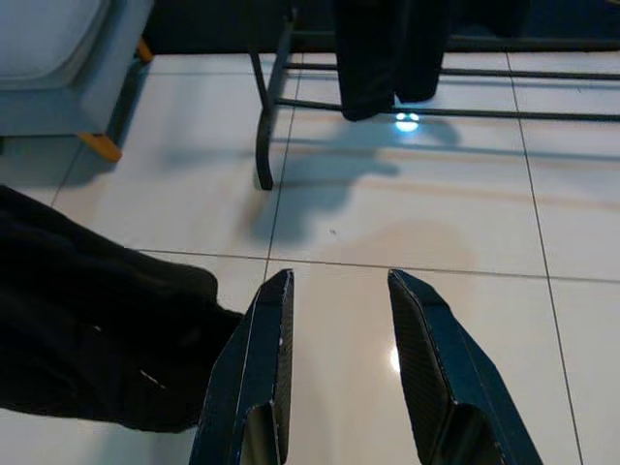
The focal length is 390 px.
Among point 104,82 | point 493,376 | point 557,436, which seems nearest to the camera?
point 493,376

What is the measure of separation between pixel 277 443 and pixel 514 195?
953 millimetres

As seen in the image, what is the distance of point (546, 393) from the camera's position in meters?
0.71

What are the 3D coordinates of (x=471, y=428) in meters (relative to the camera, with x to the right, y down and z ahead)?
(0.028, 0.034, 0.067)

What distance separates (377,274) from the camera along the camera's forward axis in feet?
2.75

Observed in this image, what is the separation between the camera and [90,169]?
40.55 inches

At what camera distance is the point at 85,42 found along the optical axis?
2.455 ft

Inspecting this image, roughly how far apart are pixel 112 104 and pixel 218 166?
0.27m

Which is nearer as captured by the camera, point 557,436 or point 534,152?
point 557,436

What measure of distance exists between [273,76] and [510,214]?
61.4cm

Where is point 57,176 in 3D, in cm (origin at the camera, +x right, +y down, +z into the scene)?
(-66.1, -13.7, 102.8)

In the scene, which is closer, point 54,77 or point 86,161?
point 54,77

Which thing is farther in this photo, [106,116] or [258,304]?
[106,116]

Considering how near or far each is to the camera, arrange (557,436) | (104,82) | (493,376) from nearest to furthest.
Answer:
1. (493,376)
2. (557,436)
3. (104,82)

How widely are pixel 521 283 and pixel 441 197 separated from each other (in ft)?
0.81

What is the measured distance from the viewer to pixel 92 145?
0.95 m

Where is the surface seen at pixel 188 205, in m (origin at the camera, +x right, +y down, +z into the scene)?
(-0.293, -0.055, 0.951)

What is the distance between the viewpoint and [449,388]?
68 mm

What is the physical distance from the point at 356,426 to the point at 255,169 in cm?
61.9

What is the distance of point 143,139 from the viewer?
1.06 metres

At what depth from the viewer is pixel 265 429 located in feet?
0.22

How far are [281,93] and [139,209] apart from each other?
1.598 ft

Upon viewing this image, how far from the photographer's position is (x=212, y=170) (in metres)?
0.99
